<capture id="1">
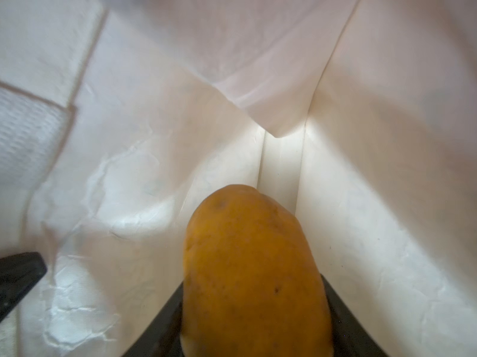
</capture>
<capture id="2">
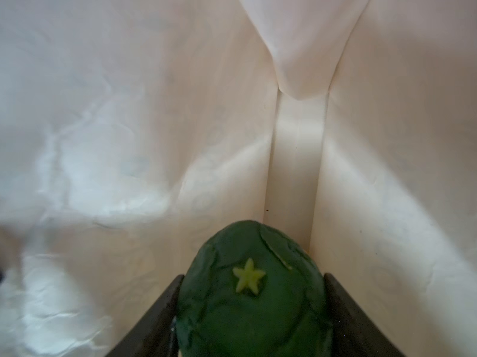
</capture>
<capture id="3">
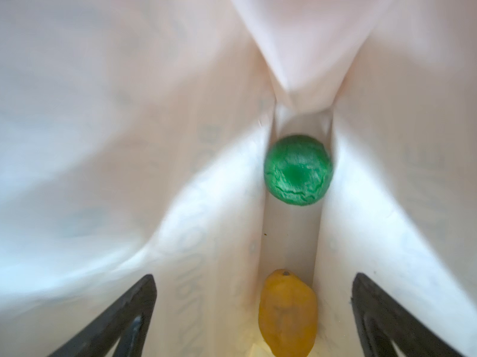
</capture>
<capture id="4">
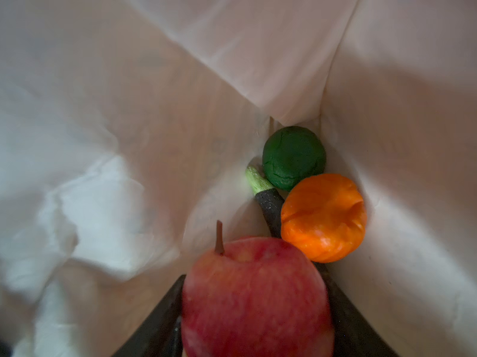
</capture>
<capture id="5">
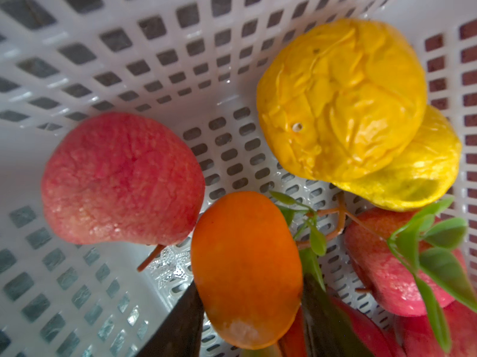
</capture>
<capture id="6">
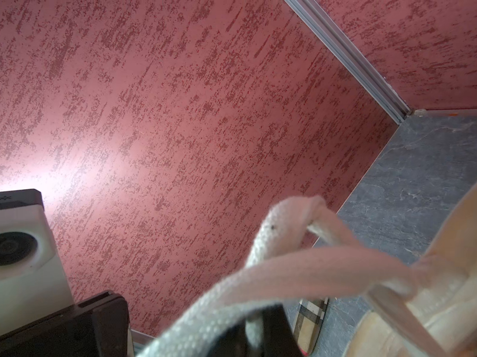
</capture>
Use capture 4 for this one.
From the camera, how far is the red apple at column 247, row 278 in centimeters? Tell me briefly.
Roughly 7.3 centimeters.
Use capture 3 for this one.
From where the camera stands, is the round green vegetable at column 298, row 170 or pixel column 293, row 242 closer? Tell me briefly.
The round green vegetable at column 298, row 170, by the look of it.
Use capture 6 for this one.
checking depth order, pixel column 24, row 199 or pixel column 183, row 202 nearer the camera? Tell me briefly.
The closer one is pixel column 24, row 199.
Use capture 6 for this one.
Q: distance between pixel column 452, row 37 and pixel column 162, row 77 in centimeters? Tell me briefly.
Roughly 58.7 centimeters.
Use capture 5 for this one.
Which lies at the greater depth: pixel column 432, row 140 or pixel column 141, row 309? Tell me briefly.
Pixel column 141, row 309, it's more distant.
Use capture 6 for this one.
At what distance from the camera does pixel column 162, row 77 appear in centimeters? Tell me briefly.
Around 49.3 centimeters.
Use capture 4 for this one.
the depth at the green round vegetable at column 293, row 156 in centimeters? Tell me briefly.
19.7 centimeters.
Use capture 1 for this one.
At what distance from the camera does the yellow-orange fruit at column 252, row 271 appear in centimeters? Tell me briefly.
I'd estimate 6.9 centimeters.
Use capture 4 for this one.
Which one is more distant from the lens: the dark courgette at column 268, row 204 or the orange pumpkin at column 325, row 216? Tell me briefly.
I'd go with the dark courgette.
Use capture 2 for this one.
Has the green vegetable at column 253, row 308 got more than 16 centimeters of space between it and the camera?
no
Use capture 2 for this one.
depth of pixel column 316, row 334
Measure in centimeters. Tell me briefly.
6.6 centimeters from the camera.
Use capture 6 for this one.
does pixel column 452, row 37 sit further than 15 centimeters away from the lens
yes
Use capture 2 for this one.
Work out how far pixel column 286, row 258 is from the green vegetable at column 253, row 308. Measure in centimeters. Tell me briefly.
I'd say 2.2 centimeters.
